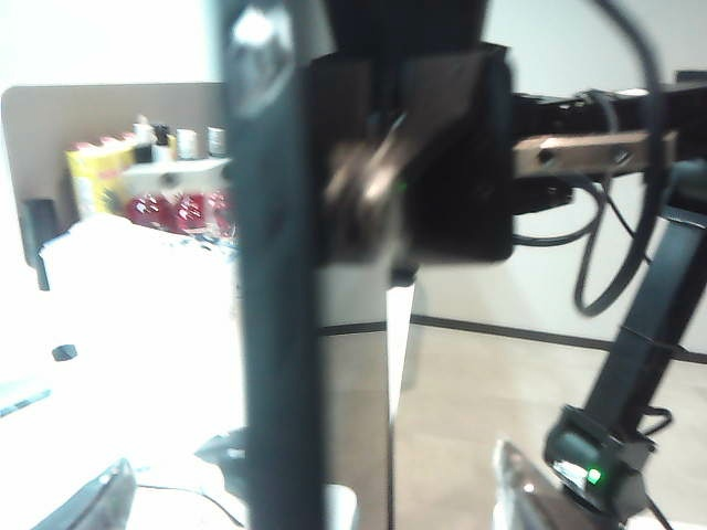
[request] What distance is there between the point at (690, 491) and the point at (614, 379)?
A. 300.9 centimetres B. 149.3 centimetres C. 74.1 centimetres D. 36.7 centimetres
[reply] B.
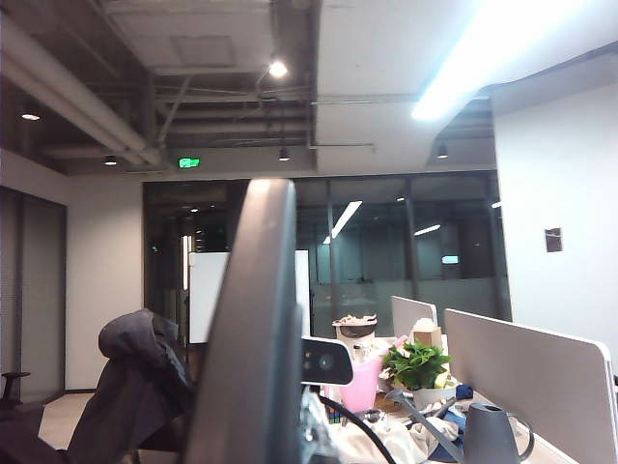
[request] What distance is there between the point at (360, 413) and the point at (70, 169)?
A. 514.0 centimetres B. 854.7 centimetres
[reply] A.
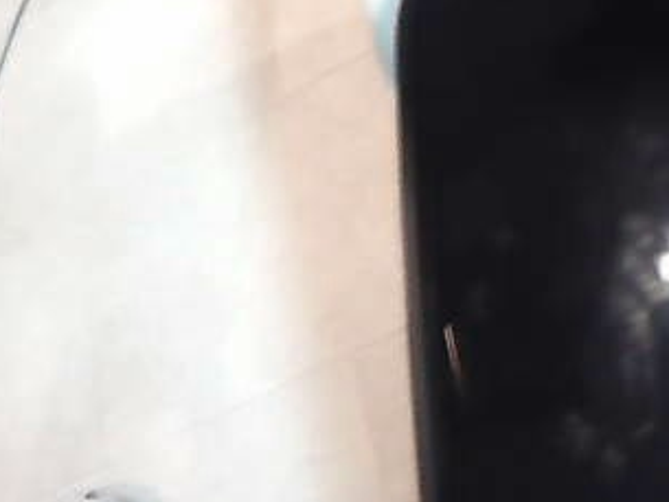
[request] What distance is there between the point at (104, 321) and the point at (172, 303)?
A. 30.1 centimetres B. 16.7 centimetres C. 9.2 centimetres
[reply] C.
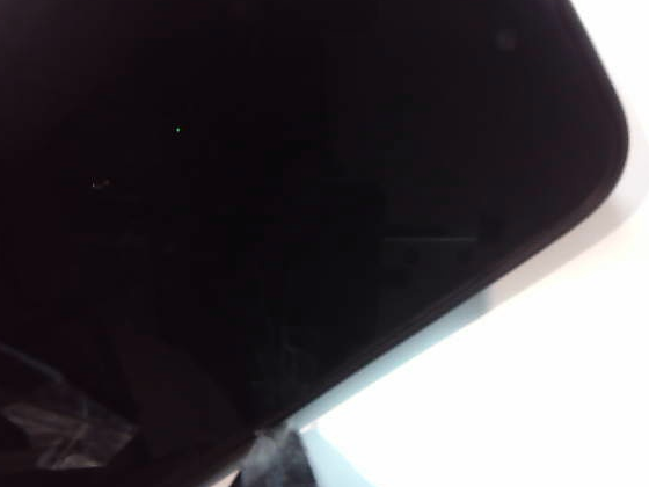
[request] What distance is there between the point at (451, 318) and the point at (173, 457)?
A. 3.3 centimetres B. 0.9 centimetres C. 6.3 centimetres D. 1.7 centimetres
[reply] C.
